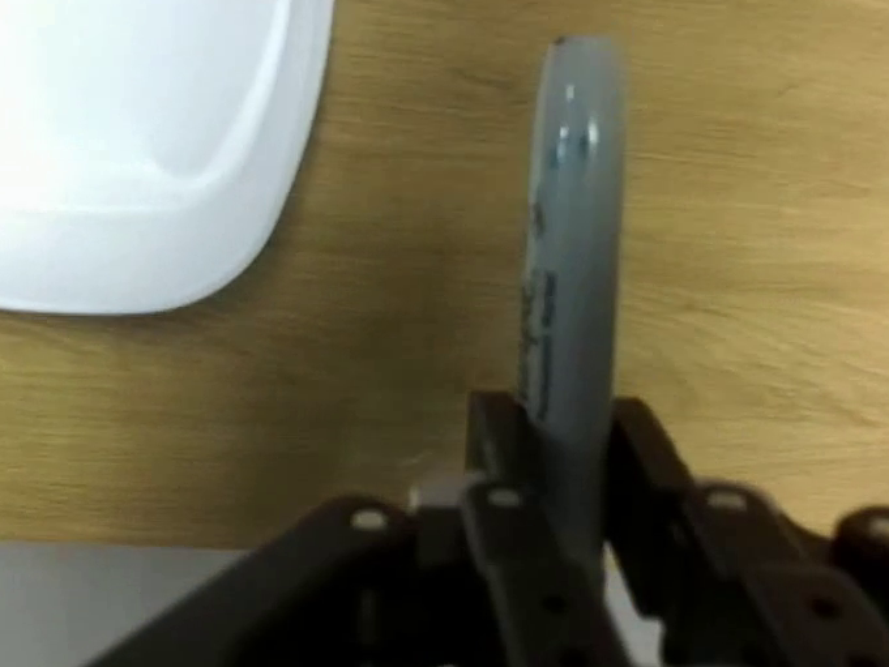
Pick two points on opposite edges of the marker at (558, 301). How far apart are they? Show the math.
Real size ≈ 1.5 cm
Opposite edges: (522, 300), (615, 305)
Size in pixels = √((615 - 522)² + (305 - 300)²) = 93 px
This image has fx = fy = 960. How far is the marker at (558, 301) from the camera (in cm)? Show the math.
Distance from the camera = focal length × real size / size in pixels = 960 × 1.5 / 93 = 15.5 cm
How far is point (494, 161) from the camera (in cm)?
34.9
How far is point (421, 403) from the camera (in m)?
0.397
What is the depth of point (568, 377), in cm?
15.0
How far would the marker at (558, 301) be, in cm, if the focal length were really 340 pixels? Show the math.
Distance from the camera = focal length × real size / size in pixels = 340 × 1.5 / 93 = 5.5 cm
